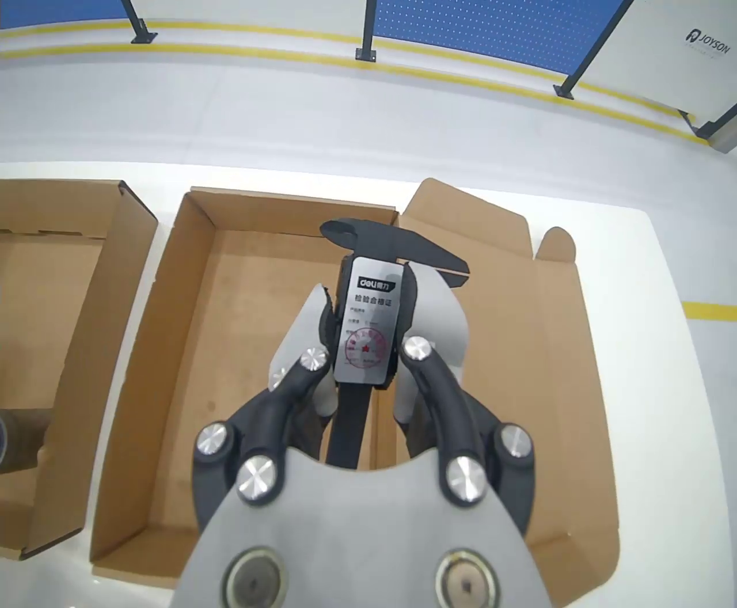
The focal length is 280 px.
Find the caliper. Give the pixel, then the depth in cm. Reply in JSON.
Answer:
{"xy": [403, 247], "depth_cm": 12.0}

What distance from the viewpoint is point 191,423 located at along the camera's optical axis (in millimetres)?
252

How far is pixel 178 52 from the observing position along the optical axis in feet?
5.10

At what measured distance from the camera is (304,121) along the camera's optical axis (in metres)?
1.47

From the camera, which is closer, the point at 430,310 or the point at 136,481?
the point at 430,310

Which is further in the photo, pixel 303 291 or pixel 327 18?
pixel 327 18

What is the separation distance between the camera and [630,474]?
0.930 feet

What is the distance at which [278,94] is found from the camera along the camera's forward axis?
1.52m

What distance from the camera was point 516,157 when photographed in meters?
1.57

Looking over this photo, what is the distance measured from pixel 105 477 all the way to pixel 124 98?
6.790 ft

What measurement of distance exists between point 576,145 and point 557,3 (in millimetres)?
831

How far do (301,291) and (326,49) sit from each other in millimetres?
2102

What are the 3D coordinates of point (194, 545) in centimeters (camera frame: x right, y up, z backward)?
(-14.2, -20.7, -20.7)

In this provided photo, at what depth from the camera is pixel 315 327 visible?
0.10 meters

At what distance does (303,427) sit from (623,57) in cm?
284.9

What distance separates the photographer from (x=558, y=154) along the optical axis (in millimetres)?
1626

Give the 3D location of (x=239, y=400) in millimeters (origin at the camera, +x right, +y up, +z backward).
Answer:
(-125, -105, -264)

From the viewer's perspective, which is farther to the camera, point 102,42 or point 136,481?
point 102,42
